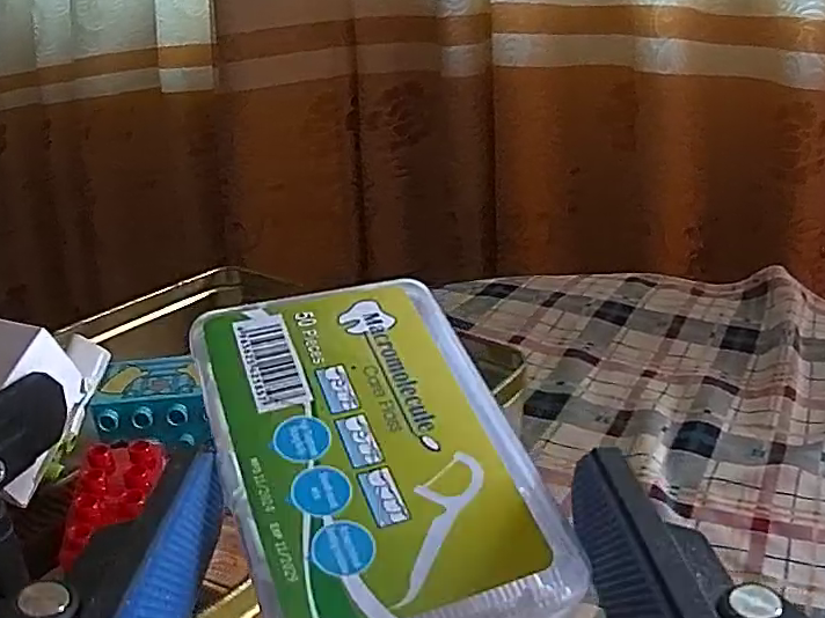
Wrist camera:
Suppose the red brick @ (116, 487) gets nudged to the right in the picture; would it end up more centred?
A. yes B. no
A.
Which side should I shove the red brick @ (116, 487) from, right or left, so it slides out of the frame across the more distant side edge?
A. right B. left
B.
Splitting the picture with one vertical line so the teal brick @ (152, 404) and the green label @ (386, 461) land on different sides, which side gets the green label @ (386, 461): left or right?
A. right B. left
A.
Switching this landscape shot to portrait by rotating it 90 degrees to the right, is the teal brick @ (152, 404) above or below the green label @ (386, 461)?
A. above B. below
A.
